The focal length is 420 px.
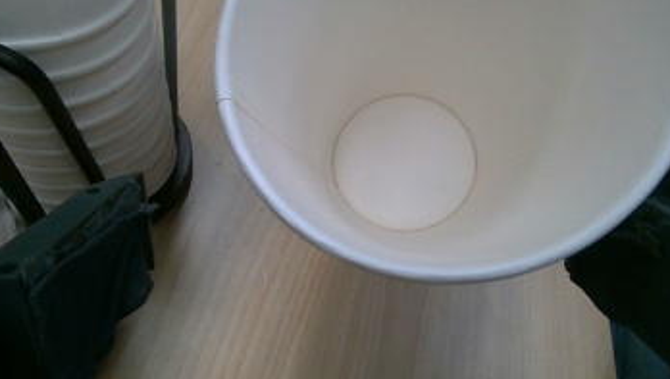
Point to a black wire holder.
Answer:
(52, 108)

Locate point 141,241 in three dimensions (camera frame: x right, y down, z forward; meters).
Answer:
(-0.038, 0.010, 0.080)

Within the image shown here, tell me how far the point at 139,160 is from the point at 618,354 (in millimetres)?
287

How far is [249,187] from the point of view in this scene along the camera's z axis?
256mm

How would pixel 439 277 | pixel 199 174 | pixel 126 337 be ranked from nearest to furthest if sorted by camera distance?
pixel 439 277 < pixel 126 337 < pixel 199 174

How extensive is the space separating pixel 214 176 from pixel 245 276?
0.219 feet

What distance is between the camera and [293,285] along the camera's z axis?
9.03 inches

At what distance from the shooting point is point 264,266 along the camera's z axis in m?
0.23

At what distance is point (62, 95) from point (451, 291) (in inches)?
8.56

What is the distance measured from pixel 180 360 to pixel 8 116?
12.8 centimetres

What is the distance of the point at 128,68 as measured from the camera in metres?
0.16

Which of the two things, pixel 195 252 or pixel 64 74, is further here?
pixel 195 252

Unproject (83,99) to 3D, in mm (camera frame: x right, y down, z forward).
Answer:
(-92, -33, 147)

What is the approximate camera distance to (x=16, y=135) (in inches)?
5.98

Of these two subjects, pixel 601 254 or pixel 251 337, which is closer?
pixel 601 254

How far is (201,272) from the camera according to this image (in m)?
0.22

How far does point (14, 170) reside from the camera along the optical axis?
0.404 ft

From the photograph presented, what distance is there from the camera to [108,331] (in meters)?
0.07
